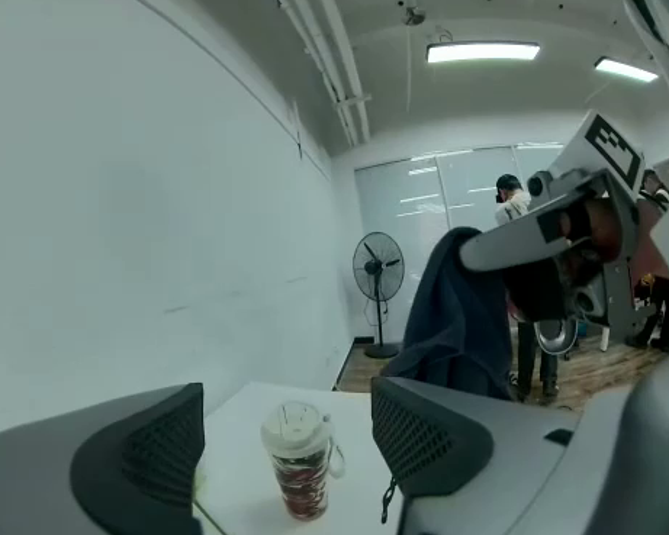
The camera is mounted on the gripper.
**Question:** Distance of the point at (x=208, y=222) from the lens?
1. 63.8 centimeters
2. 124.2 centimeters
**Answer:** 1

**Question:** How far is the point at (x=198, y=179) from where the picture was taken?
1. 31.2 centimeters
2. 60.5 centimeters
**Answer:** 2

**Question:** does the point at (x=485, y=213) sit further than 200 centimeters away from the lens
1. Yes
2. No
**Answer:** 1

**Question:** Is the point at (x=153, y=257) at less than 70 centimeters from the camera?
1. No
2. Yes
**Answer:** 2

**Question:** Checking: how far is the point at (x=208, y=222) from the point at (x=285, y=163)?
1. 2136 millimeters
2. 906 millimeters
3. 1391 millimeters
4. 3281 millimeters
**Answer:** 2

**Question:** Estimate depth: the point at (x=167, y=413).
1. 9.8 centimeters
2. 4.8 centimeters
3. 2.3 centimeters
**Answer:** 2

